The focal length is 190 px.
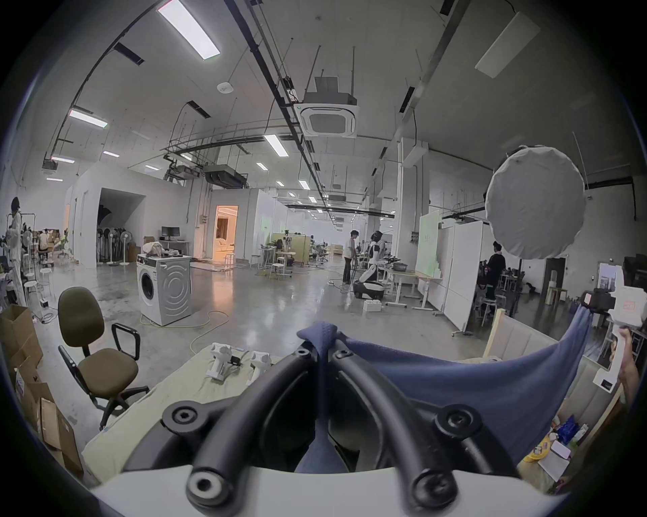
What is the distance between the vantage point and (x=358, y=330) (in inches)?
104.42

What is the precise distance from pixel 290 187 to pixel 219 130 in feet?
12.390

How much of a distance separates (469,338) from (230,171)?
7858mm

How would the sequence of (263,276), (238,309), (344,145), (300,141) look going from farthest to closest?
1. (344,145)
2. (263,276)
3. (300,141)
4. (238,309)

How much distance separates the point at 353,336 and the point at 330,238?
210.73 inches

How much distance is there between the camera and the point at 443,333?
8.142 feet

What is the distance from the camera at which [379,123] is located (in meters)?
4.865

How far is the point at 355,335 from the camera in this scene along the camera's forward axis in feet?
8.167

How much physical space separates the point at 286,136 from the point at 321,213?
146.99 inches

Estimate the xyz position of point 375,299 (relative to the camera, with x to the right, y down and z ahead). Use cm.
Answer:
(105.1, 81.9, 373.9)

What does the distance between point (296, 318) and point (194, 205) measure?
6.257 m

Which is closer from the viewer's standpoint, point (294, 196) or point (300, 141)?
point (300, 141)

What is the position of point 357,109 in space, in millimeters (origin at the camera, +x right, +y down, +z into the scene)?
(519, -2272, 2289)

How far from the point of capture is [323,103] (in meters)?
2.275

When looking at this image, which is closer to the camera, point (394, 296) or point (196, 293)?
point (196, 293)

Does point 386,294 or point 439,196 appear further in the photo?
point 439,196

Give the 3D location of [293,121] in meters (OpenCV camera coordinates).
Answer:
(-0.664, -3.086, 3.533)

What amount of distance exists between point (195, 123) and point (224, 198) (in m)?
3.259

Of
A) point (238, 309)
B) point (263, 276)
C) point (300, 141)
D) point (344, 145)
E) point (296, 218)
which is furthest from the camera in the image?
point (296, 218)

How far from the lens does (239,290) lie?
397.2 centimetres

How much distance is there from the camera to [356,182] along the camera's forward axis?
7.700 m

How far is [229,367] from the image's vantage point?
33.77 inches

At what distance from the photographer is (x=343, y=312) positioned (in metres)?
3.357
